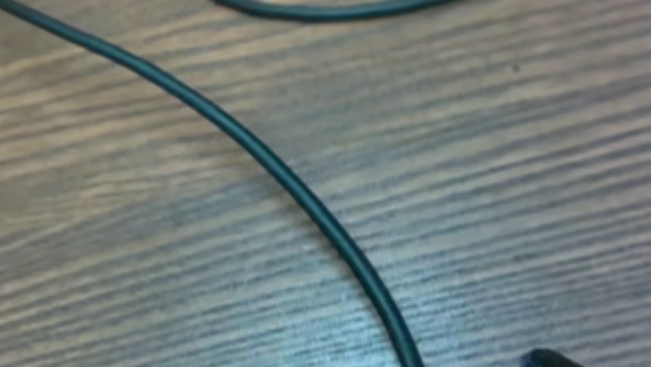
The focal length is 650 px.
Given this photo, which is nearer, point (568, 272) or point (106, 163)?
point (568, 272)

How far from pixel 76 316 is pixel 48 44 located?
109mm

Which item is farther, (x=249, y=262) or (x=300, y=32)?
(x=300, y=32)

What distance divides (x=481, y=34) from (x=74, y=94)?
13.2 centimetres

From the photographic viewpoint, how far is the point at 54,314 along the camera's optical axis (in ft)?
0.558

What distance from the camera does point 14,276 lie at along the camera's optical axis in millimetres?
177

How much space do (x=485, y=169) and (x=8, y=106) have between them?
156 millimetres

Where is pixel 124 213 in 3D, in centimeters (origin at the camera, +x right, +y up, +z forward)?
(-5.9, -0.9, 18.3)

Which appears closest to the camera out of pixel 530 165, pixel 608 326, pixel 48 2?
pixel 608 326

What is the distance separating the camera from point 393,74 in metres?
0.195

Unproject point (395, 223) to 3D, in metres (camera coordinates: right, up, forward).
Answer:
(0.017, -0.010, 0.172)

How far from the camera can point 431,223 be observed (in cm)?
17.1

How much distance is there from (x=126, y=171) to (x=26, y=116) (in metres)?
0.049

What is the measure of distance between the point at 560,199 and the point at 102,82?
14.3cm

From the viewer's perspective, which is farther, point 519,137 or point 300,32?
point 300,32

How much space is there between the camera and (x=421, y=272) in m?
0.165

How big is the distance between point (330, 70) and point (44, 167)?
0.314ft

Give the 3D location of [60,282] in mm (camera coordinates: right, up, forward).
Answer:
(-75, -29, 175)

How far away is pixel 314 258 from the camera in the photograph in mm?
170

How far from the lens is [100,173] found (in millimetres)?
192

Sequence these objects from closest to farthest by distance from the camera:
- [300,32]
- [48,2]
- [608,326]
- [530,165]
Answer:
[608,326] < [530,165] < [300,32] < [48,2]

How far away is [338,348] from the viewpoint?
15.8 cm

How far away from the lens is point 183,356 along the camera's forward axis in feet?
0.528
